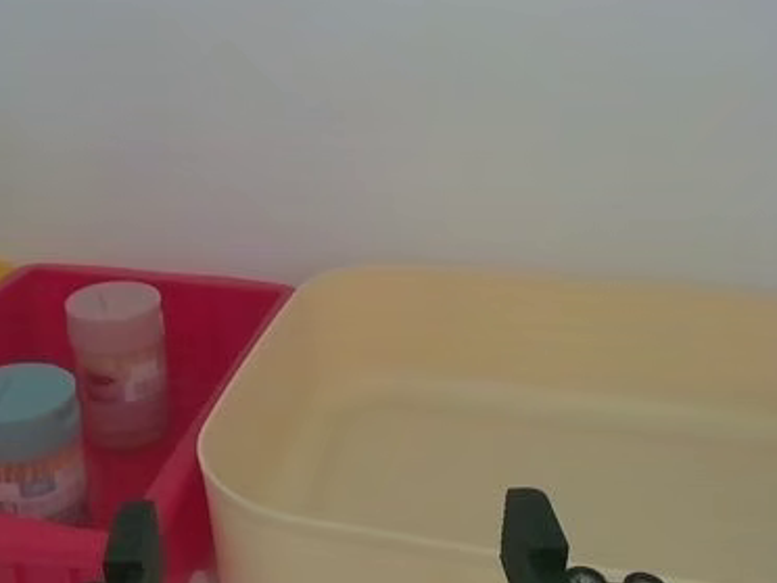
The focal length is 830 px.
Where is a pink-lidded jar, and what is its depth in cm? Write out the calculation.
Position in the image: (118, 335)
Edges: (109, 283), (134, 447)
Span in the image = sqrt((134 - 109)^2 + (447 - 283)^2) = 166 px
Real span: about 8.4 cm
Depth = focal length * real span / span in the image = 830 * 8.4 / 166 = 42.0 cm
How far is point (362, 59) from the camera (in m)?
0.444
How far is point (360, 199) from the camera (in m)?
0.480
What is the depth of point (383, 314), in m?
0.456
